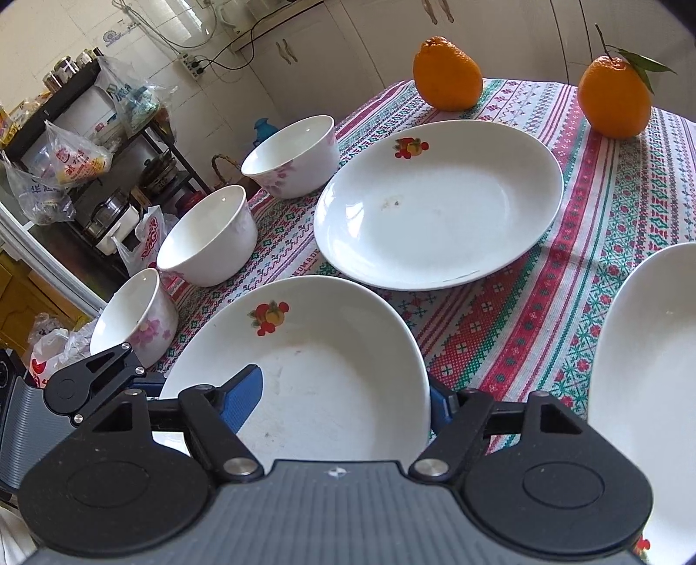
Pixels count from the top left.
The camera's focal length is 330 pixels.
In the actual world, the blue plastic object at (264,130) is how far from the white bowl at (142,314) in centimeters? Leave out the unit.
150.3
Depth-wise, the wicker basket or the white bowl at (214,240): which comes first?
white bowl
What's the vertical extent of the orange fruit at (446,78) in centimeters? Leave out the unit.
8.4
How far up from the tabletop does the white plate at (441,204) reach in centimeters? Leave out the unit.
3.1
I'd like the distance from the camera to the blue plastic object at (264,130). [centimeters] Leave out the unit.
150.1
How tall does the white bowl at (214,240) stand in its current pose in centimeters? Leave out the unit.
5.4
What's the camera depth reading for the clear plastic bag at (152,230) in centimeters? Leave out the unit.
106.4
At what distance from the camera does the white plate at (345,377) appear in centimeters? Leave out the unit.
16.3
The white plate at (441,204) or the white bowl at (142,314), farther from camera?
white bowl
